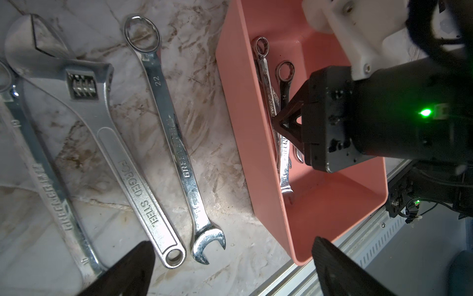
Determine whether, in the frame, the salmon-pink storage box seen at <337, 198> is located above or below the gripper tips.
Above.
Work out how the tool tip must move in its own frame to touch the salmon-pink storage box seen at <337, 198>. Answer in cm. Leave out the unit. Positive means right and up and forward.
(14.3, -6.8, 11.5)
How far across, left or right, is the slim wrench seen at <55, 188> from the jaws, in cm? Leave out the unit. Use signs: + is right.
-15.9
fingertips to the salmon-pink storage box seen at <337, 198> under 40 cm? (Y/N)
Y.
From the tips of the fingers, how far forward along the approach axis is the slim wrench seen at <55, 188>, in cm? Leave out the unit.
5.6
